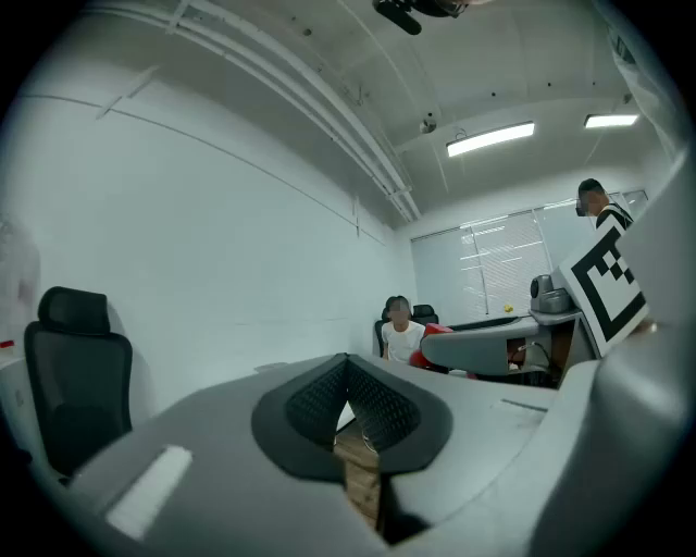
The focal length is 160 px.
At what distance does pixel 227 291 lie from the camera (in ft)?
2.515

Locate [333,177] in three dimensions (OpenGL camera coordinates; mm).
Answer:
(-179, 1162, -1774)

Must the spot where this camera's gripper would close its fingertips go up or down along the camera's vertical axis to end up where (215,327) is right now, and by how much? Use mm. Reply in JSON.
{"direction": "down", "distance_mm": 212}

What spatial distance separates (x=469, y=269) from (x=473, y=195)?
134.3cm

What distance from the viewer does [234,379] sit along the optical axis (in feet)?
2.263

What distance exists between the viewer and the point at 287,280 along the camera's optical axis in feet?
3.584

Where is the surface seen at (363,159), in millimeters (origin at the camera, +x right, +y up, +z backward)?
(169, 1290, -1592)

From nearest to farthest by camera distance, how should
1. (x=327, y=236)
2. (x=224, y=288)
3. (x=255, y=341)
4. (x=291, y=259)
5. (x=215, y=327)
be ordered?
(x=215, y=327) → (x=224, y=288) → (x=255, y=341) → (x=291, y=259) → (x=327, y=236)

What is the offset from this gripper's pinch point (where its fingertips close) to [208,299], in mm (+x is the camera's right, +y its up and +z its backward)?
(-712, -67, -565)

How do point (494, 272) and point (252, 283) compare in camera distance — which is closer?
point (252, 283)

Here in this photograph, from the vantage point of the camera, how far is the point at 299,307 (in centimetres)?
113.4

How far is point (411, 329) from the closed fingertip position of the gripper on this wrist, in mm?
1596

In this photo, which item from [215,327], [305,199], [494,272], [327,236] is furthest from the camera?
[494,272]

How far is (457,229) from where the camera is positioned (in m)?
2.455

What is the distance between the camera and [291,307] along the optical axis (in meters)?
1.082

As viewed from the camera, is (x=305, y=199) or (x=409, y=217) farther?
(x=409, y=217)

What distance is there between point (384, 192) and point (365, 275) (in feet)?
4.027

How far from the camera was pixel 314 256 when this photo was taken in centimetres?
134.3

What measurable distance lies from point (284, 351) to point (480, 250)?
2.948 meters

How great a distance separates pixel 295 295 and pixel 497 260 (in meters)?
2.868

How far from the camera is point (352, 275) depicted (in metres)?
1.738

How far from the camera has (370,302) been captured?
1937 mm

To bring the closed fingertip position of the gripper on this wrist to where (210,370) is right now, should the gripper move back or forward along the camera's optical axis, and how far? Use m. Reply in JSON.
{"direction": "forward", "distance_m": 0.496}

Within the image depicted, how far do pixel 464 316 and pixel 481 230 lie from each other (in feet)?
4.679

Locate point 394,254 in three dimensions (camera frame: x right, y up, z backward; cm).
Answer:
(82.9, 39.5, -290.1)

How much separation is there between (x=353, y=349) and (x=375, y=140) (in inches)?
85.37

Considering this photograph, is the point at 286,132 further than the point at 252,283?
Yes
